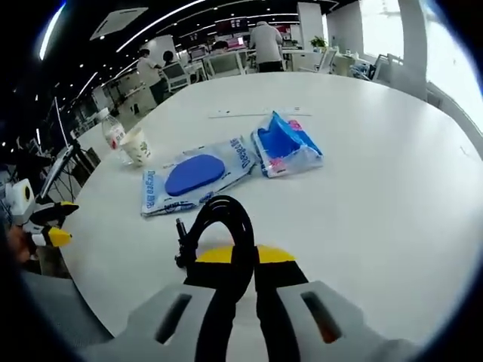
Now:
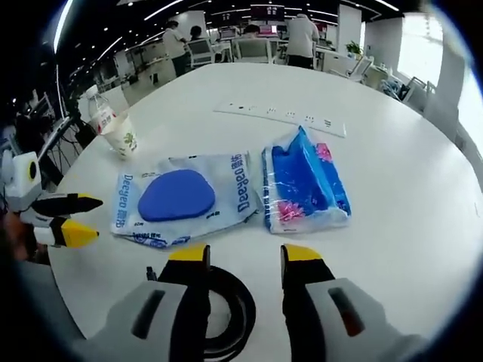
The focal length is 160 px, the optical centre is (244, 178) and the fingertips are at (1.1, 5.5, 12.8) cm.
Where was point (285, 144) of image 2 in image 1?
[266, 125]
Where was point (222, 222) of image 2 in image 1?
[233, 177]
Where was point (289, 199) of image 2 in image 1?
[276, 156]
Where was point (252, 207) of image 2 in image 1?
[252, 161]
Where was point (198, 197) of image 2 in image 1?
[212, 168]
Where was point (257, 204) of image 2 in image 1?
[254, 158]
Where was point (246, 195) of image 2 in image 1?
[246, 157]
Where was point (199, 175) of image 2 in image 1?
[210, 156]
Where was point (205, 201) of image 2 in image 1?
[218, 169]
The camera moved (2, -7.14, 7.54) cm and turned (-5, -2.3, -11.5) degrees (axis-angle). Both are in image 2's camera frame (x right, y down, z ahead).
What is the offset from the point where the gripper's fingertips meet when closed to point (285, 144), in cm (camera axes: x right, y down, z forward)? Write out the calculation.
In image 1: (266, 125)
Lens distortion: small
Without the rotation = (266, 125) rotated by (5, 2.3, 11.5) degrees = (285, 115)
Disparity in y = 115 − 144 = -29 px
Pixels from centre = 115 − 178 = -63 px
Depth = (focal length × move down − pixels from centre × move ahead) ÷ disparity = (160 × (-7.14) − (-63) × 7.54) ÷ (-29) = (-1142.4 − (-475.02)) ÷ (-29) = -667.38 ÷ (-29) = 23.0 cm
Right of the camera ≈ 6.1 cm
Down from the camera ≈ -5.1 cm
Offset = (right, down, depth) − fingertips = (6.1, -5.1, 23.0) − (1.1, 5.5, 12.8) = (5.0, -10.6, 10.2) cm
Would the fingertips close on that exact spot? no
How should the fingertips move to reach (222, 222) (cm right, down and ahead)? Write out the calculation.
In image 1: (233, 177)
Lens distortion: small
Without the rotation = (233, 177) rotated by (5, 2.3, 11.5) degrees = (241, 162)
Disparity in y = 162 − 222 = -60 px
Pixels from centre = 162 − 178 = -16 px
Depth = (focal length × move down − pixels from centre × move ahead) ÷ disparity = (160 × (-7.14) − (-16) × 7.54) ÷ (-60) = (-1142.4 − (-120.64)) ÷ (-60) = -1021.76 ÷ (-60) = 17.0 cm
Right of the camera ≈ -2.4 cm
Down from the camera ≈ 4.9 cm
Offset = (right, down, depth) − fingertips = (-2.4, 4.9, 17.0) − (1.1, 5.5, 12.8) = (-3.5, -0.6, 4.2) cm
Would the fingertips close on that exact spot? no
